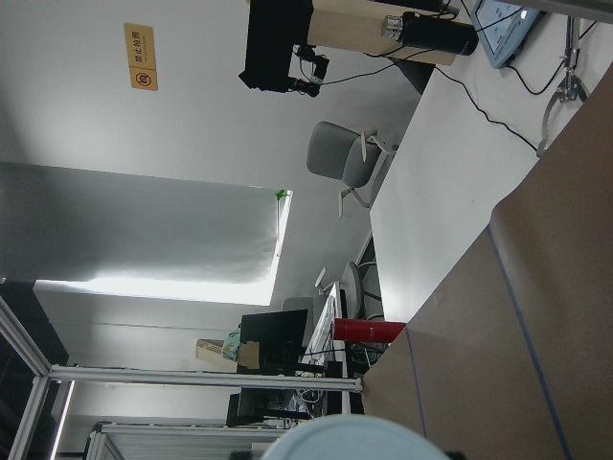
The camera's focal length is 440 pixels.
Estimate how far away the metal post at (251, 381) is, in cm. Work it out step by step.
Physical size ~ 89.5 cm
Opposite edges: (50, 372), (361, 386)
Size in the image = sqrt((361 - 50)**2 + (386 - 372)**2) = 311 px
Distance from the camera = focal length * physical size / size in the image = 440 * 89.5 / 311 = 126.6 cm
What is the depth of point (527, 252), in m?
0.655
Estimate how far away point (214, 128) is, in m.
3.007
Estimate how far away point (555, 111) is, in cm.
76.7
